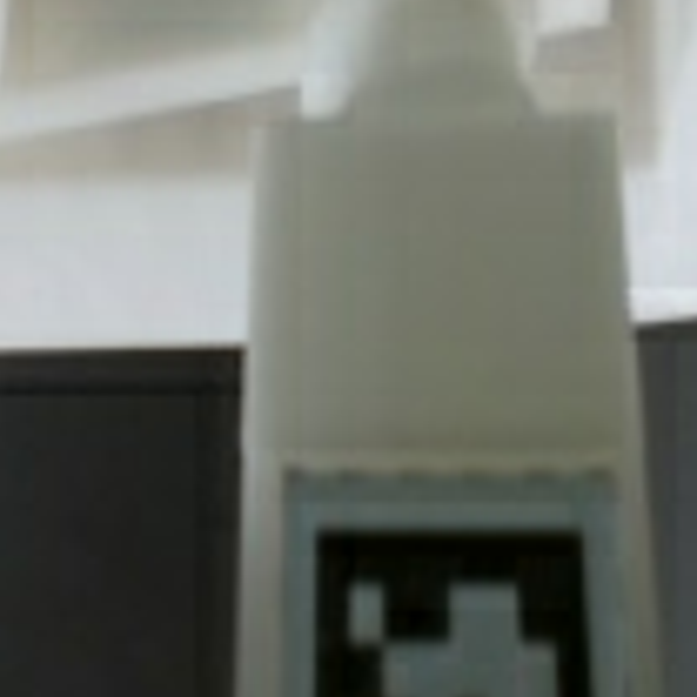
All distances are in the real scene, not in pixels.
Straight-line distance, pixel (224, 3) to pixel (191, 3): 0.004 meters.
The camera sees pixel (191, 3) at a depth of 0.128 meters.
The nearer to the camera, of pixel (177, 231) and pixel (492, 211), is pixel (492, 211).
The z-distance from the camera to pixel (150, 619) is 0.250 meters.
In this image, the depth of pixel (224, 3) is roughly 0.127 meters.
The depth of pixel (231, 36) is 0.126 meters.
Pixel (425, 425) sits 0.074 meters from the camera.
